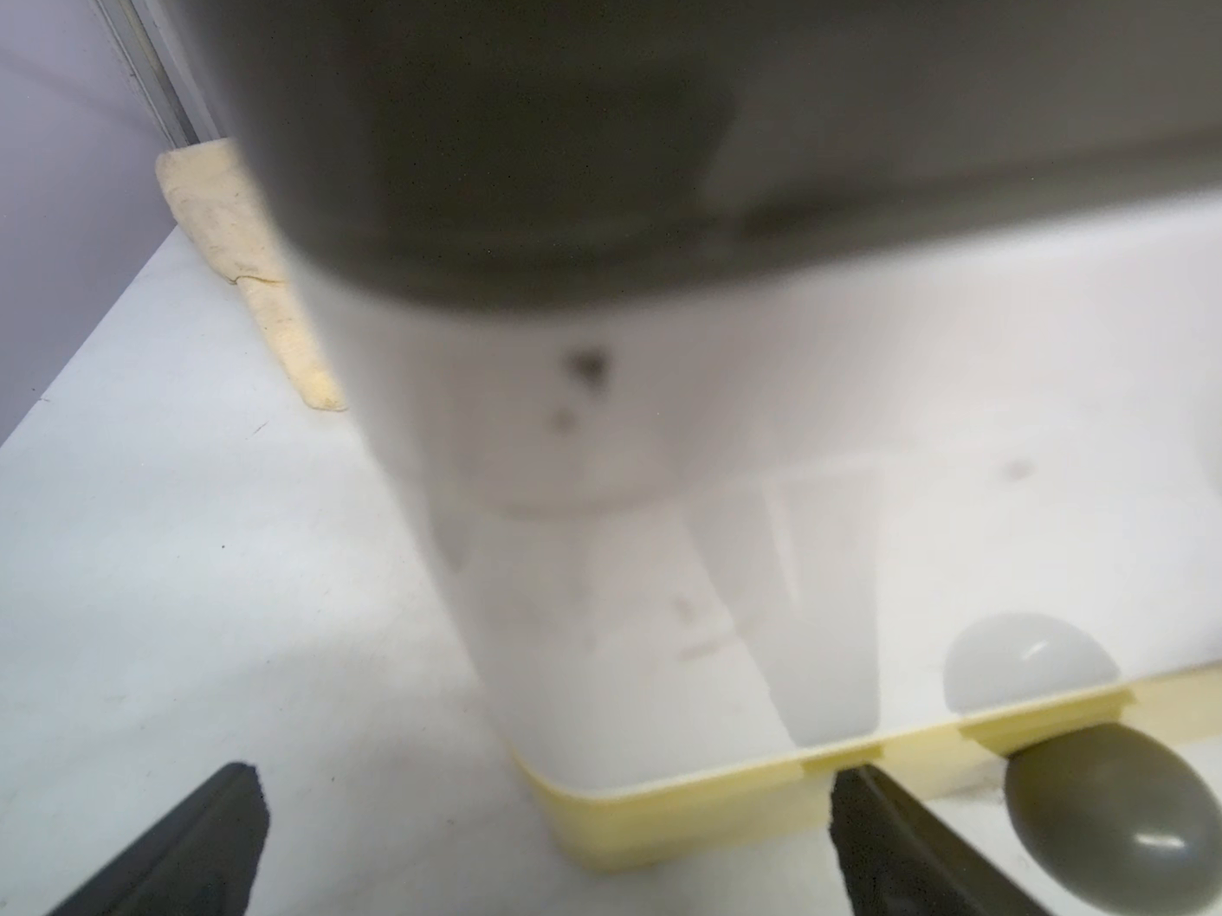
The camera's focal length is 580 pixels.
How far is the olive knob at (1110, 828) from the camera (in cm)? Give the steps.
Physical size ≈ 2.7 cm
Edges: (1058, 881), (1181, 758)
Size in the image = √((1181 − 1058)² + (881 − 758)²) = 174 px
Depth = focal length × physical size / size in the image = 580 × 2.7 / 174 = 9.0 cm
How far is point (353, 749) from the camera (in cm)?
15.3
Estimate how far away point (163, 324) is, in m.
0.273
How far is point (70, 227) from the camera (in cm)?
29.1
